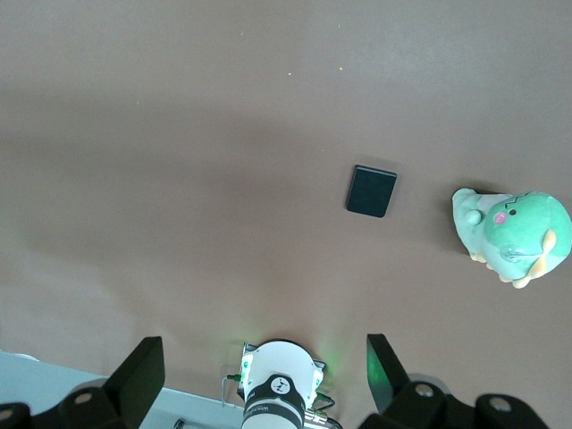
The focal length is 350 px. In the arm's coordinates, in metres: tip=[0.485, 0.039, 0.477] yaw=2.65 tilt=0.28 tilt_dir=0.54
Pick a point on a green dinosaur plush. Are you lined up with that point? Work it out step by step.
Green dinosaur plush: pixel (512, 234)
Going straight down, the gripper lands at: (318, 154)
Error right in the picture ≈ 0.267 m
Error up in the picture ≈ -0.073 m
Picture right, in the arm's axes = (cos(yaw), sin(yaw)) = (cos(2.65), sin(2.65)) = (-0.882, 0.472)
Picture up, in the arm's axes = (-sin(yaw), cos(yaw)) = (-0.472, -0.882)
Move = error right * picture right + error up * picture up = 0.267 * (-0.882, 0.472) + (-0.073) * (-0.472, -0.882) = (-0.201, 0.190) m
Goal = tip + move = (0.485, 0.039) + (-0.201, 0.190) = (0.284, 0.229) m
Length of the move = sqrt((-0.201)^2 + 0.190^2) = 0.277 m
Lined up (within 0.02 m)? 0.277 >= 0.02, so no
